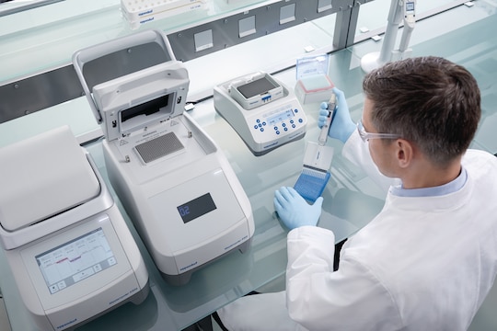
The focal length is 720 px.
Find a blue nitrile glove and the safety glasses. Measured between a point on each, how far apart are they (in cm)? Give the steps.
Blue nitrile glove: at (339, 119), depth ≈ 181.2 cm
Safety glasses: at (373, 135), depth ≈ 138.8 cm
Gap in the image plane ≈ 5.9 cm
Depth gap = 181.2 - 138.8 = 42.4 cm
Straight-line distance = √(gap in the image plane² + depth gap²) = √(5.9² + 42.4²) = 42.8 cm
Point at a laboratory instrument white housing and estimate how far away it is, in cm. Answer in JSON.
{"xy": [166, 163], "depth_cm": 156.4}
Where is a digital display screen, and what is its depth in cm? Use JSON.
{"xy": [75, 260], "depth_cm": 141.7}
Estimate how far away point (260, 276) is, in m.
1.607
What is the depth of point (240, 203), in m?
1.533
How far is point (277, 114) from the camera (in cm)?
179.1
